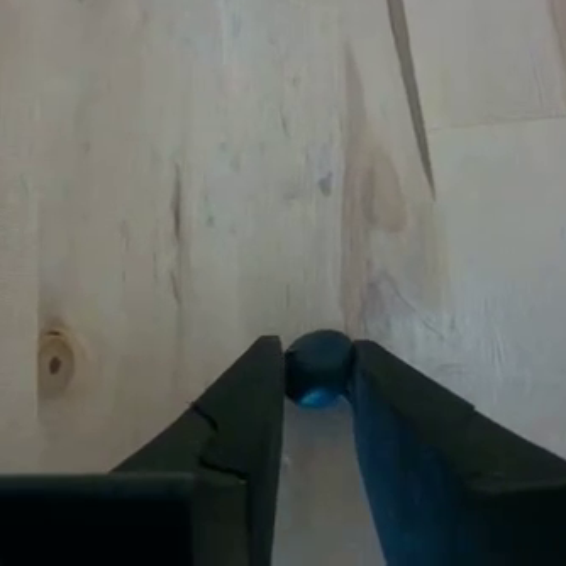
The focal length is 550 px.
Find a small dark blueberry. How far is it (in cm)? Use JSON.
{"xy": [316, 368], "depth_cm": 10.1}
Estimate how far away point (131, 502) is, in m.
0.035
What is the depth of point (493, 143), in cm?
11.9
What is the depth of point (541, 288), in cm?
11.1
